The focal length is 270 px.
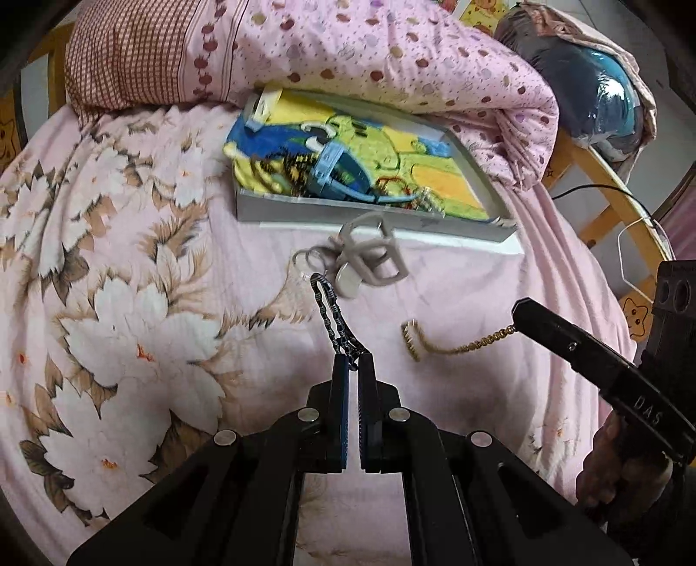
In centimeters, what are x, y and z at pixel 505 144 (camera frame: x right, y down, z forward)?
(32.5, -31.0, 42.3)

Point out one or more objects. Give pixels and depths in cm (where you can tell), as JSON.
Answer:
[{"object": "blue hair clip", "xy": [331, 161], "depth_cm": 21.9}, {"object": "rolled pink dotted quilt", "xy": [392, 57]}, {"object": "shallow white tray", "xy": [331, 211], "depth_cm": 21.5}, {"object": "bright cartoon towel", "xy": [392, 153], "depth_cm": 34.1}, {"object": "dark chain", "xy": [333, 314]}, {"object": "gold chain", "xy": [486, 341]}]

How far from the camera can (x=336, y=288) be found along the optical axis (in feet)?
0.658

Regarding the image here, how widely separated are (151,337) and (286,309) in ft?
0.313

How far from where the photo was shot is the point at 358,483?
0.427 ft

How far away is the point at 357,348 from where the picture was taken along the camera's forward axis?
12.1 cm

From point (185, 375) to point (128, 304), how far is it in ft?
0.218

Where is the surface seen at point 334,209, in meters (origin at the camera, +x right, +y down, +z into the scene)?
(-0.012, -0.069, 0.214)

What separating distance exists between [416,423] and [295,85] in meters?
0.391

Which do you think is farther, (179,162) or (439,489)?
(179,162)

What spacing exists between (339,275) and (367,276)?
24 millimetres

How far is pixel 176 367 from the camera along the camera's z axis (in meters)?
0.132

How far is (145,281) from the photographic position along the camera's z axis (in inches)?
5.80

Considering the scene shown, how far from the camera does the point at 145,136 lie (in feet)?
0.697

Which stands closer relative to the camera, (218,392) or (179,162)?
(218,392)

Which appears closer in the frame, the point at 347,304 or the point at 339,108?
the point at 347,304

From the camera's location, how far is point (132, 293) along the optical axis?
0.456ft

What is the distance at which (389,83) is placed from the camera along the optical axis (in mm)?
277
